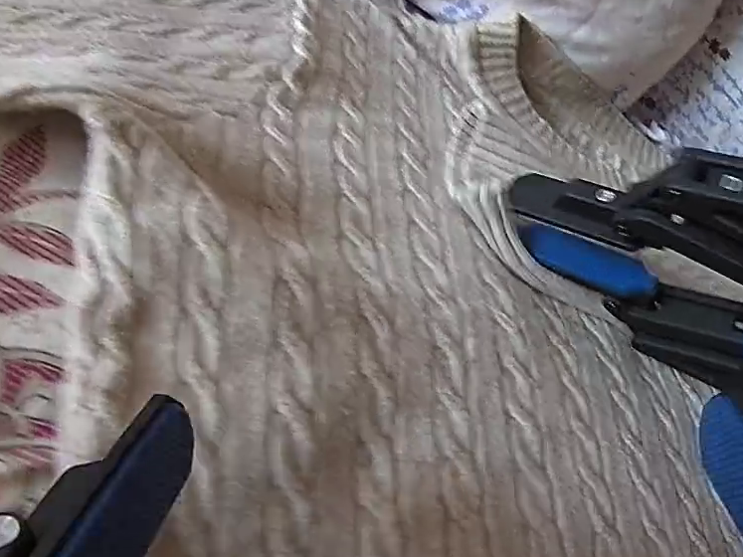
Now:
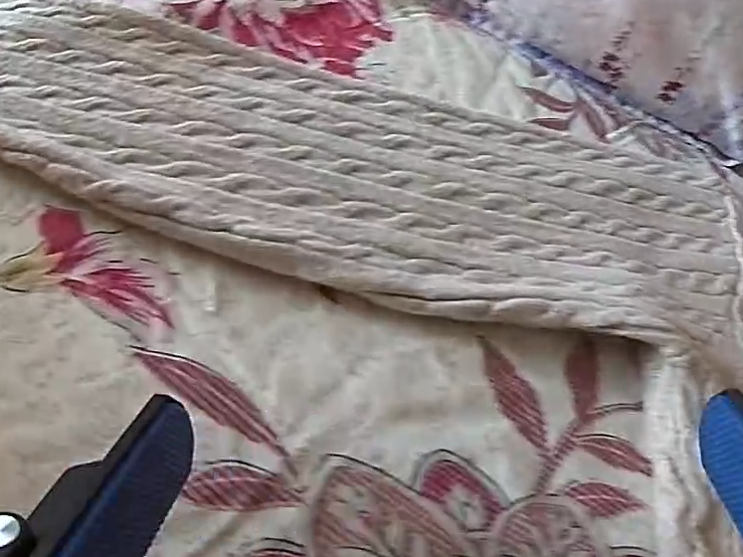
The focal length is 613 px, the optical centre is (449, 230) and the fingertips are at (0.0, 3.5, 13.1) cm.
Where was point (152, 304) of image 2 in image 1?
out of view
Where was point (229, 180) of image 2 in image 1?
out of view
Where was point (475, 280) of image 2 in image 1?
out of view
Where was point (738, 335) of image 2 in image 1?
[266, 120]
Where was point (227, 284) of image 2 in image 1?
out of view
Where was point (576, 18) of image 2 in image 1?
out of view
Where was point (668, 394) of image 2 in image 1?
[94, 167]
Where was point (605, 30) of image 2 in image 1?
out of view
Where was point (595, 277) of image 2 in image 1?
[53, 63]
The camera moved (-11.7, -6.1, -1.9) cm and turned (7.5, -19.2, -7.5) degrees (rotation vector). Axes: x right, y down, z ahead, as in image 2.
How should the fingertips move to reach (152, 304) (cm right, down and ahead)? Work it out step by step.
In image 1: out of view, so can't triangulate
Depth ≈ 15.5 cm
Right of the camera ≈ -8.2 cm
Down from the camera ≈ 2.1 cm
Offset = (right, down, depth) − fingertips = (-8.2, 2.1, 15.5) − (0.0, 3.5, 13.1) = (-8.2, -1.4, 2.4) cm
If I closed now, would that point be between the fingertips? no
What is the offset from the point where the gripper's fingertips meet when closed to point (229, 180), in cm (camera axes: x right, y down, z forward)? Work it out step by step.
In image 1: out of view, so can't triangulate
Depth ≈ 19.0 cm
Right of the camera ≈ -7.2 cm
Down from the camera ≈ -1.7 cm
Offset = (right, down, depth) − fingertips = (-7.2, -1.7, 19.0) − (0.0, 3.5, 13.1) = (-7.2, -5.2, 5.9) cm
If I closed now, would that point be between the fingertips? no
